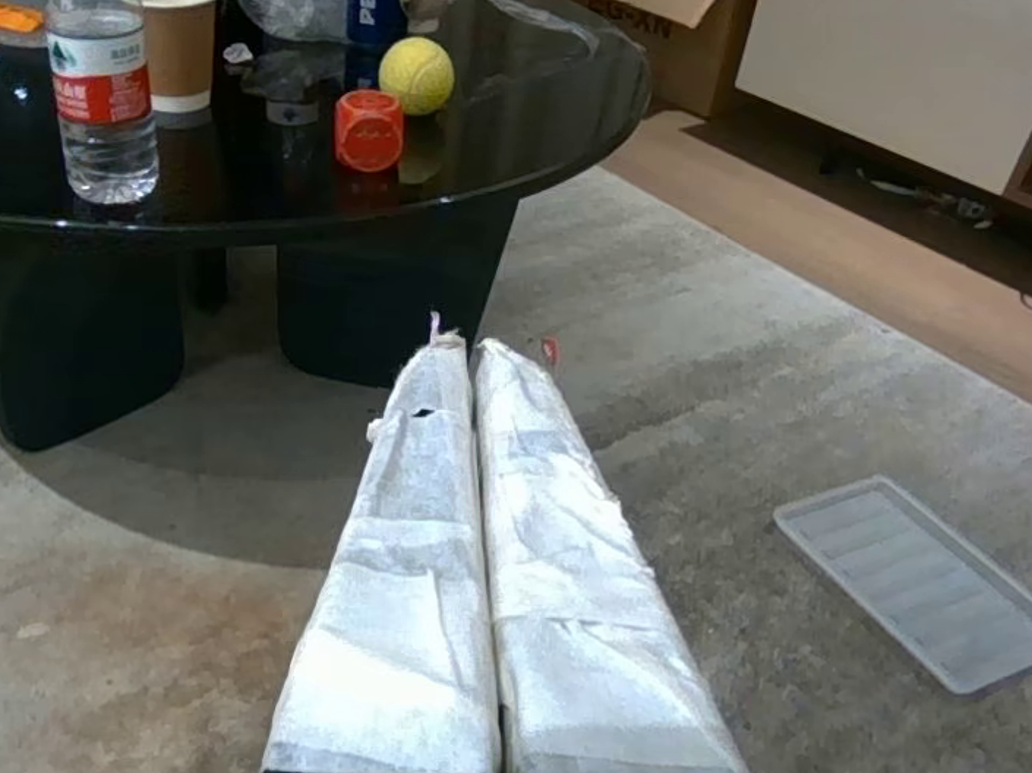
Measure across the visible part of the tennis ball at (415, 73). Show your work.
True size ≈ 6.5 cm
Edge pixels: (391, 48), (444, 102)
Size in the image = √((444 - 391)² + (102 - 48)²) = 76 px
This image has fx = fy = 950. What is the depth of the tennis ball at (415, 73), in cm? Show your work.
Distance = focal length × true size / size in the image = 950 × 6.5 / 76 = 81.2 cm
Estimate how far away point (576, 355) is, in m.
1.336
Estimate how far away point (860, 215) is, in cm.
175.1
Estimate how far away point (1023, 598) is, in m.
1.011
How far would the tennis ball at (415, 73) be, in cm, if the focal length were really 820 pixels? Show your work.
Distance = focal length × true size / size in the image = 820 × 6.5 / 76 = 70.1 cm
